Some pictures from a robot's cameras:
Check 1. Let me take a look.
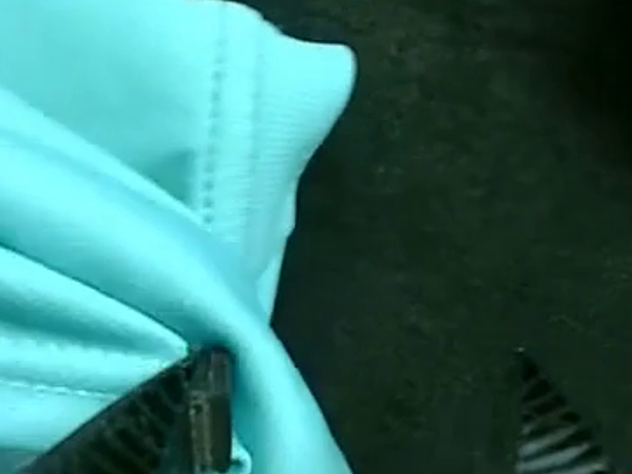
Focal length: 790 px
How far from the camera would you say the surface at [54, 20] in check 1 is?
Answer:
approximately 136 mm
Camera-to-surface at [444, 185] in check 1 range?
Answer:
approximately 173 mm
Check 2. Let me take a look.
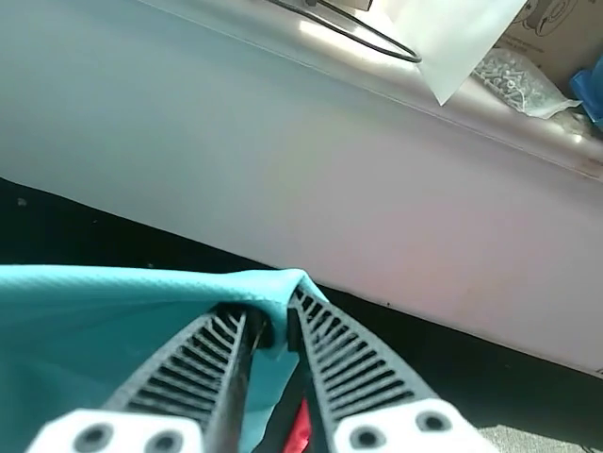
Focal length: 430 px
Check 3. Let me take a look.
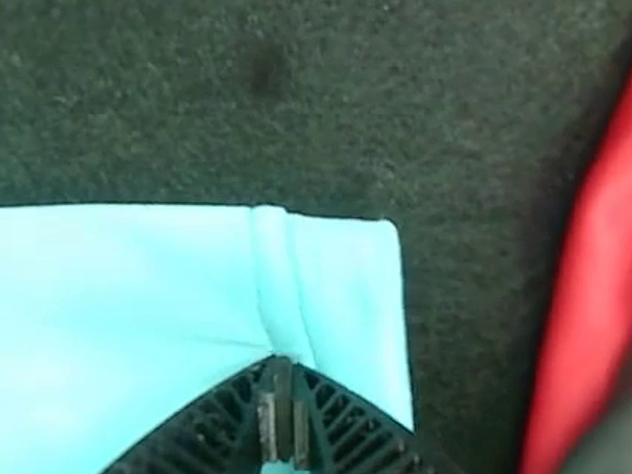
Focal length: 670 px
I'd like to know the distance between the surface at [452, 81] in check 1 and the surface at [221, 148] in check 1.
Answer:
approximately 60 mm
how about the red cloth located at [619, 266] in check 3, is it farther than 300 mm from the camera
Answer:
no
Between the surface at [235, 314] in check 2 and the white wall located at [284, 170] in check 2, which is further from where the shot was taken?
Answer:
the white wall located at [284, 170] in check 2
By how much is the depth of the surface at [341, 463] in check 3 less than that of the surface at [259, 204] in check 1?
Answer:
40 mm
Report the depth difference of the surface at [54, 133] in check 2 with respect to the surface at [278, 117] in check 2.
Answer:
approximately 58 mm
